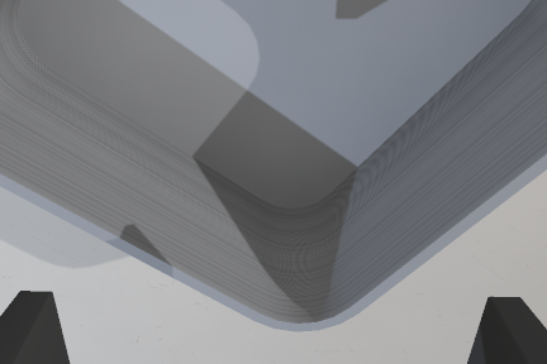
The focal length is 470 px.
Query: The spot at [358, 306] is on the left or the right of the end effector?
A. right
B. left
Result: A.
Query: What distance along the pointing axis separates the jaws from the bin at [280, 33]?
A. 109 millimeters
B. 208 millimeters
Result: A.
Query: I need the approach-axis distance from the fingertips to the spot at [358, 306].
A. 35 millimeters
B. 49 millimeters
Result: B.
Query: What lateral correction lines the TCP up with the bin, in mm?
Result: right 6 millimeters
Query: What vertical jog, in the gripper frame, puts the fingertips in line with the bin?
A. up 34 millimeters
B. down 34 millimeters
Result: A.
